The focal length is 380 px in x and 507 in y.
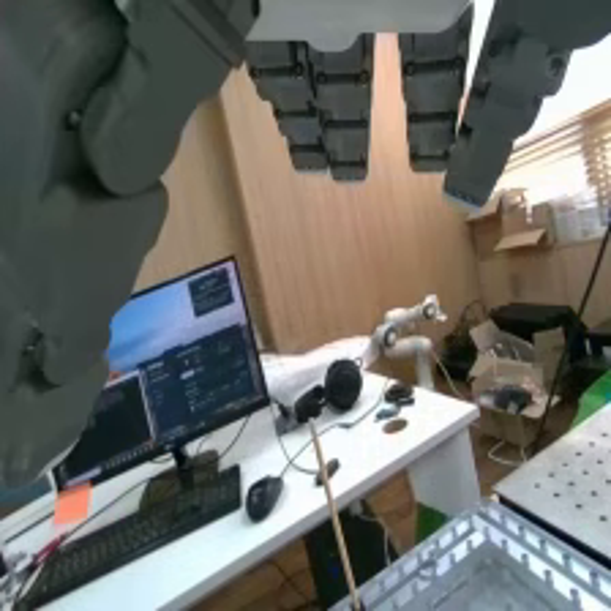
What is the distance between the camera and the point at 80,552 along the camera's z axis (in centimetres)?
80.7

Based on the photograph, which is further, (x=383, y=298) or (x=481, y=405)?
(x=383, y=298)

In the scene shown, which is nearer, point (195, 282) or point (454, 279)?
point (195, 282)

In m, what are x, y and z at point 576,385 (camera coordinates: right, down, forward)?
(1.485, 0.340, 2.057)

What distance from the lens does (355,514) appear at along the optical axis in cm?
110.6

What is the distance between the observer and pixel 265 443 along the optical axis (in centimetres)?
103.0

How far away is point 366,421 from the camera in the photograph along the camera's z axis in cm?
93.6

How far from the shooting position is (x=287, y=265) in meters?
2.64

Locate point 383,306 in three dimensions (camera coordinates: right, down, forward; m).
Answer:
(0.575, 0.012, 2.917)

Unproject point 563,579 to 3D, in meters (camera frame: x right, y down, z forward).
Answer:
(0.231, 0.188, 0.337)

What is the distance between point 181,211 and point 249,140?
603mm

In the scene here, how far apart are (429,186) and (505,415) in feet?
5.29

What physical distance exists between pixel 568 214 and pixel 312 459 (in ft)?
8.27

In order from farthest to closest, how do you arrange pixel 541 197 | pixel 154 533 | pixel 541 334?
pixel 541 197
pixel 541 334
pixel 154 533

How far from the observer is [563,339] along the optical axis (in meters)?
2.08

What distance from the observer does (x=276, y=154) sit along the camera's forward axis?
2.64m

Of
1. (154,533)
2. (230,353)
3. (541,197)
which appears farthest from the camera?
(541,197)

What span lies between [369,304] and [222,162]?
1350 millimetres

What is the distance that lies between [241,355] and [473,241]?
279.3 cm

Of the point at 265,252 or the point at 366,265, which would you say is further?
the point at 366,265

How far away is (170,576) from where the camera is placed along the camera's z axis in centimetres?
65.5

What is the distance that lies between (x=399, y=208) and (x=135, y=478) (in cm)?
245.1

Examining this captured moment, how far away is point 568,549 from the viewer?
1.186 ft
